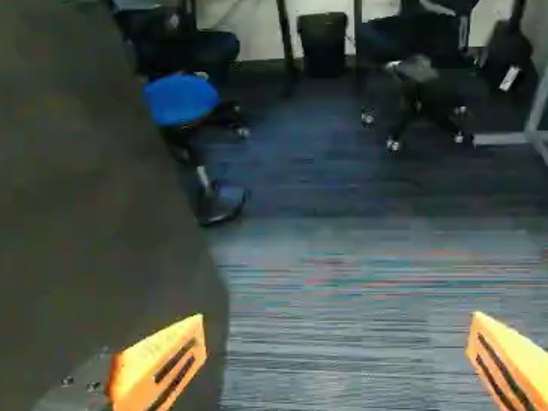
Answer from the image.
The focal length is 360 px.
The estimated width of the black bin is 32 cm.
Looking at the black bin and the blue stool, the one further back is the black bin.
